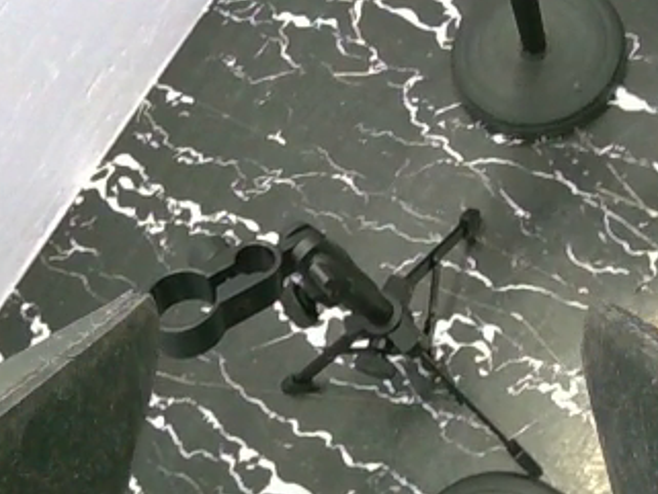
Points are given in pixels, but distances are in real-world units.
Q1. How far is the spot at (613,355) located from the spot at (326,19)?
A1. about 52.5 cm

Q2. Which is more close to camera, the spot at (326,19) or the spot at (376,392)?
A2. the spot at (376,392)

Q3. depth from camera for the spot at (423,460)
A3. about 47.4 cm

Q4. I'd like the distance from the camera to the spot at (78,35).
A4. about 59.0 cm

